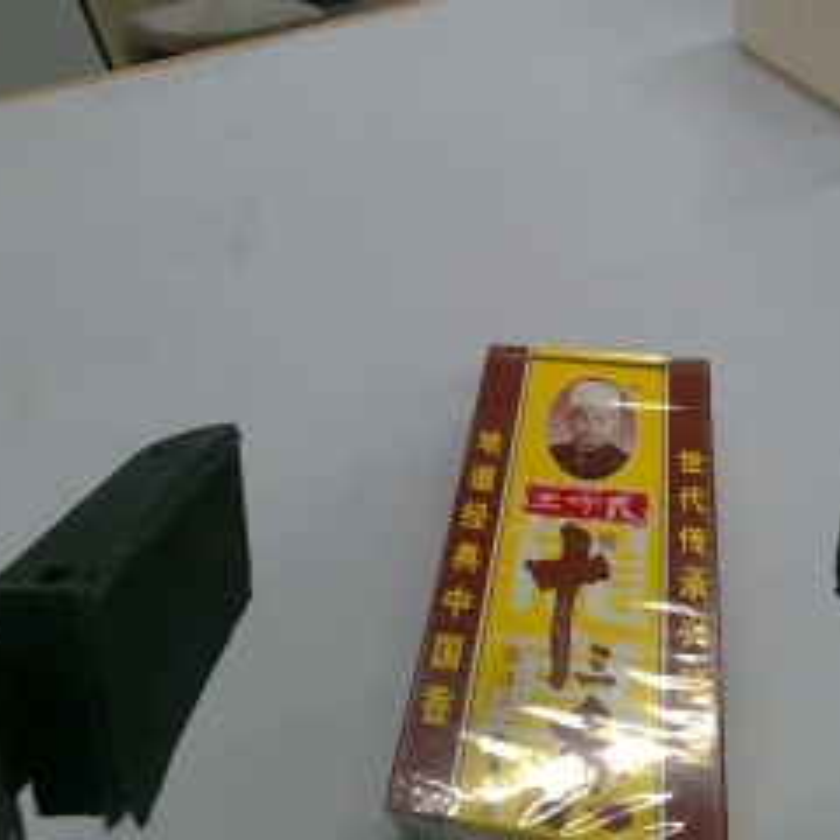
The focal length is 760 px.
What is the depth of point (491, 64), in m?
0.372
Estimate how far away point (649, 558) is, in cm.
16.2
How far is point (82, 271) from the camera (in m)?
0.283
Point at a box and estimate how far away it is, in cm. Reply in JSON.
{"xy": [561, 743], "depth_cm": 13.8}
